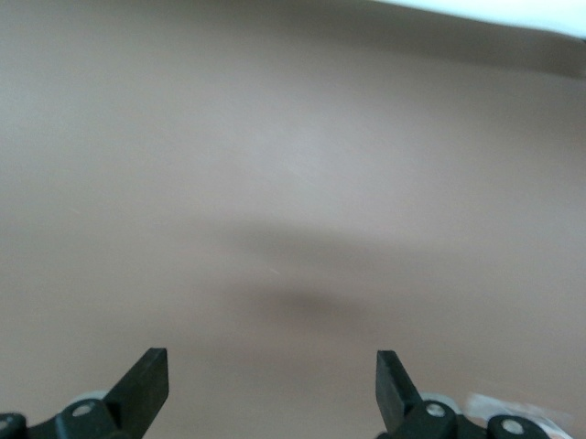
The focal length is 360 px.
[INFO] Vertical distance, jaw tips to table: 29.7 centimetres.
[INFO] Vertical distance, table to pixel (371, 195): 0.0 centimetres.
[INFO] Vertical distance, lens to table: 45.5 centimetres.
